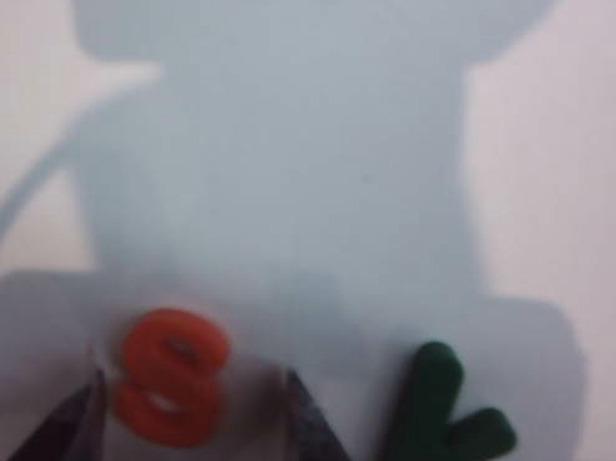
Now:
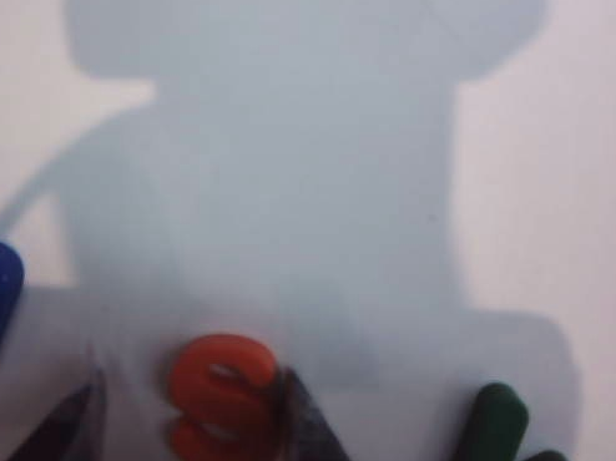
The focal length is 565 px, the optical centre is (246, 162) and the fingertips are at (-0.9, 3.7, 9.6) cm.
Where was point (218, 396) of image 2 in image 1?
[165, 368]
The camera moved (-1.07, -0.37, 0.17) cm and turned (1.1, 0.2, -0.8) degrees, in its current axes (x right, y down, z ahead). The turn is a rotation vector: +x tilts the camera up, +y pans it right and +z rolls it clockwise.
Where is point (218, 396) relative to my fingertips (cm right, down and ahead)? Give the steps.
Same point in image 1: (165, 368)
Lens distortion: small
Corrected for the turn = (165, 368) rotated by (-1.1, -0.2, 0.8) degrees = (159, 379)
Disparity in x = 159 - 218 = -59 px
Pixels from centre = 159 - 246 = -87 px
Depth = (focal length × move right - pixels from centre × move ahead) / disparity = (565 × (-1.07) - (-87) × 0.17) / (-59) = (-604.55 - (-14.79)) / (-59) = -589.76 / (-59) = 10.0 cm
Right of the camera = (x - centre x) × depth / focal length = (218 - 246) × 10.0 / 565 = -0.5 cm
Down from the camera = (y - centre y) × depth / focal length = (396 - 162) × 10.0 / 565 = 4.1 cm
From the fingertips = (right, down, depth) - fingertips = (-0.5, 4.1, 10.0) - (-0.9, 3.7, 9.6) = (0.4, 0.4, 0.4) cm
Is that point where the fingertips would close? yes
